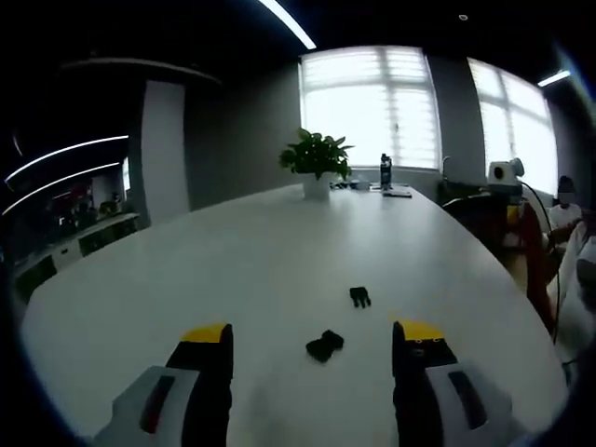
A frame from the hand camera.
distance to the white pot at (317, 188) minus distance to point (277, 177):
-1.52 meters.
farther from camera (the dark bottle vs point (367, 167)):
Point (367, 167).
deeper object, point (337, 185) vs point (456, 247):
Point (337, 185).
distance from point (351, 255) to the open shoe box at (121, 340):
Open shoe box not found.
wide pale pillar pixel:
(164, 150)
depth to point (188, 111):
2.53 meters.
